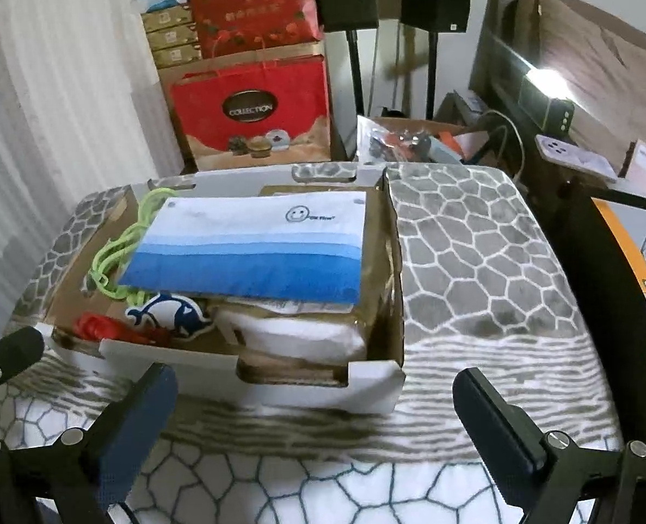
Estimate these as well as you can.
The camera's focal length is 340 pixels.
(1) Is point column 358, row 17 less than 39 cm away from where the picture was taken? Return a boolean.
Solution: false
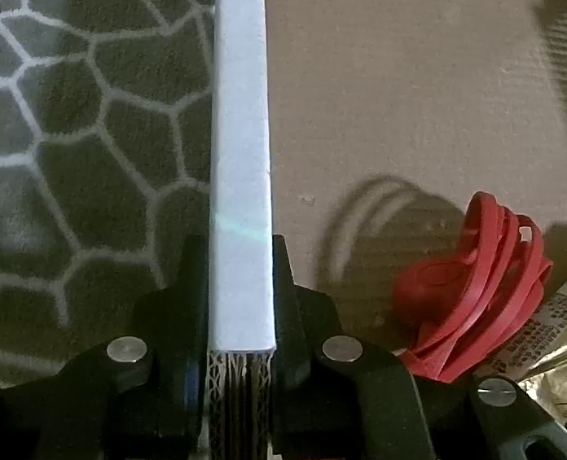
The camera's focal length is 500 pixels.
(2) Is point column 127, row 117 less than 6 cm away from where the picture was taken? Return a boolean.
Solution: false
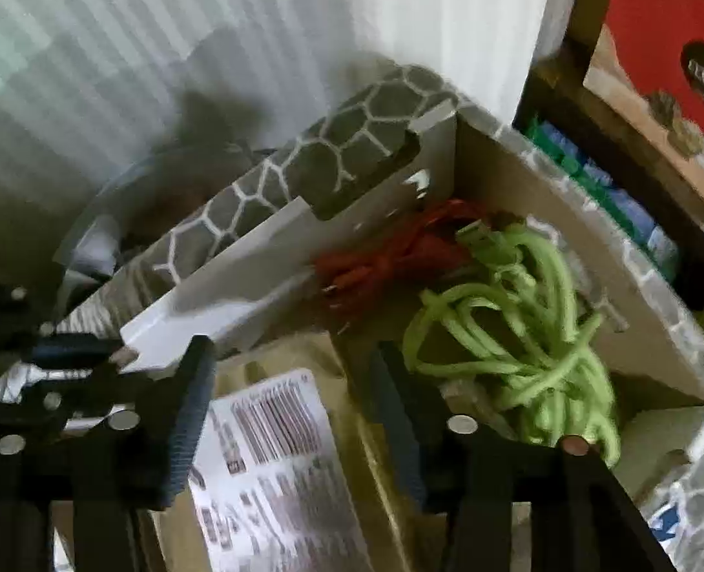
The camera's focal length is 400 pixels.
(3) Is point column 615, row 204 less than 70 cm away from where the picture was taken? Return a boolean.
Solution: true
